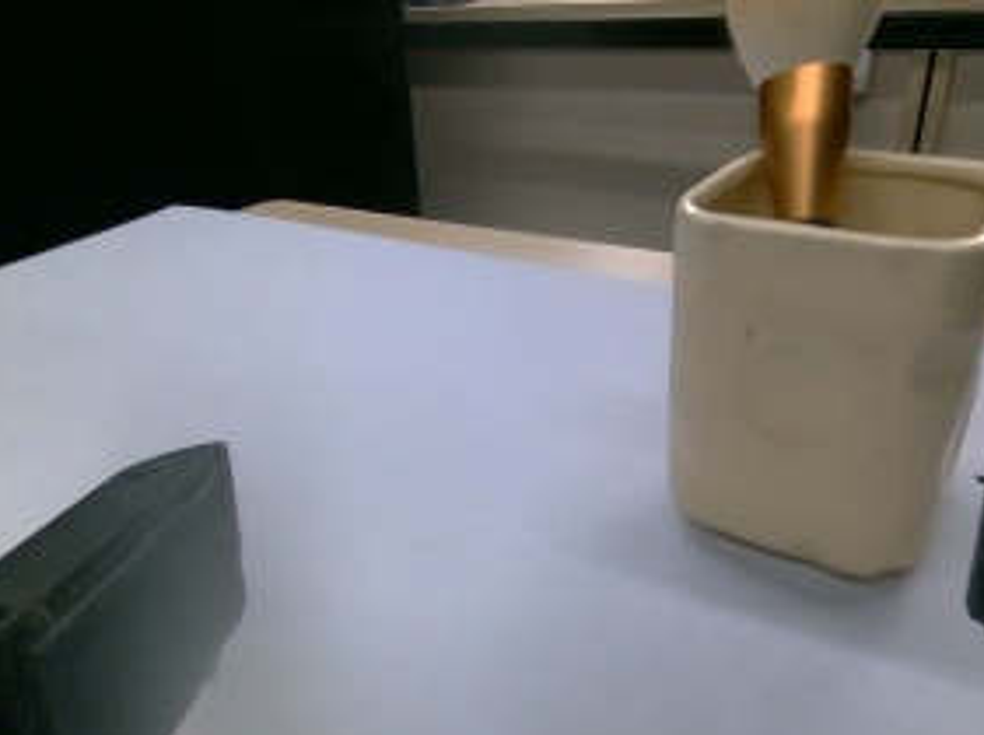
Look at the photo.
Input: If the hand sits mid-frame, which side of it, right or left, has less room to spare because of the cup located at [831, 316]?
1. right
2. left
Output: 1.
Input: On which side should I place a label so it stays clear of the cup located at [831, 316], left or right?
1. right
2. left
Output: 2.
